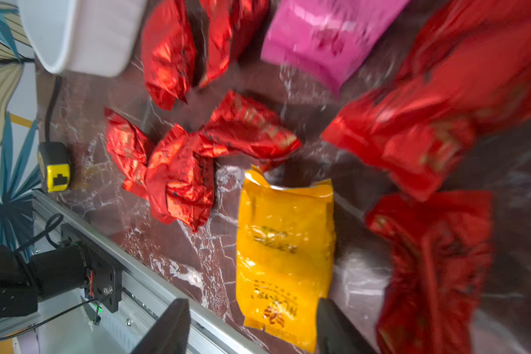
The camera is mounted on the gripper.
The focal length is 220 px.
Input: Distance the end effector must still advance to come level with the orange-yellow packet? Roughly is fine.
Output: 3 cm
Input: Identify whether the orange-yellow packet is left or right of the gripper in the image.
Output: Right
